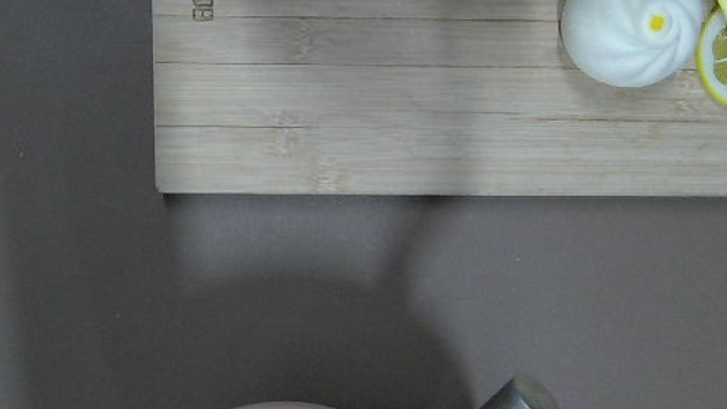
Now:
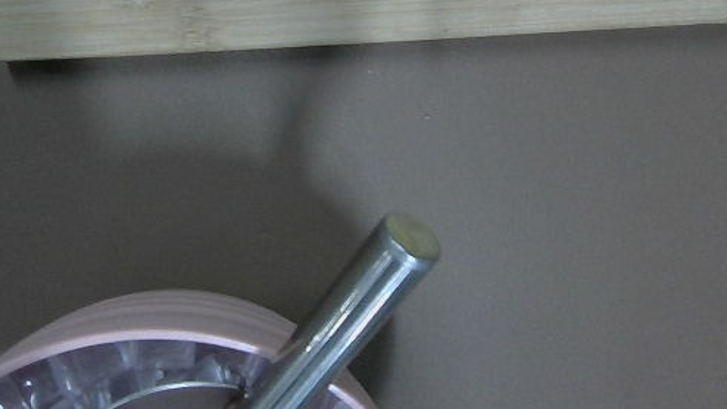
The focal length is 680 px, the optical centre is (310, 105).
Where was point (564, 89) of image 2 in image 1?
[640, 242]
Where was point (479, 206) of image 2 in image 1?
[559, 341]
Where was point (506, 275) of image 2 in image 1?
[581, 405]
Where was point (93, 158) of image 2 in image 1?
[226, 276]
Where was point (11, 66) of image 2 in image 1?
[166, 197]
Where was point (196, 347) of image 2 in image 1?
out of view
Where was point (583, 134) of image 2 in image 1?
[656, 283]
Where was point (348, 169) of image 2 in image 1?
[445, 301]
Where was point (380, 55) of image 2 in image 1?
[480, 203]
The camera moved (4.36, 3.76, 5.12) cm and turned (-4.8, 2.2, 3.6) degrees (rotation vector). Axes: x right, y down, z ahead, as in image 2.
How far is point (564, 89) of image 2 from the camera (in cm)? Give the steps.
Same point in image 1: (640, 242)
Lens distortion: small
With the camera's turn undone = (640, 242) rotated by (4.8, -2.2, -3.6) degrees = (611, 162)
Parallax in y = 162 - 89 = 73 px
Pixels from centre = 162 - 105 = 57 px
Depth = (focal length · move down - pixels from centre · move ahead) / parallax = (680 · 3.76 - 57 · 5.12) / 73 = (2556.8 - 291.84) / 73 = 2264.96 / 73 = 31.0 cm
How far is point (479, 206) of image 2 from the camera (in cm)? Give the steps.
Same point in image 1: (559, 341)
Lens distortion: small
With the camera's turn undone = (559, 341) rotated by (4.8, -2.2, -3.6) degrees = (536, 262)
Parallax in x = 536 - 479 = 57 px
Pixels from centre = 536 - 310 = 226 px
Depth = (focal length · move right - pixels from centre · move ahead) / parallax = (680 · 4.36 - 226 · 5.12) / 57 = (2964.8 - 1157.12) / 57 = 1807.68 / 57 = 31.7 cm
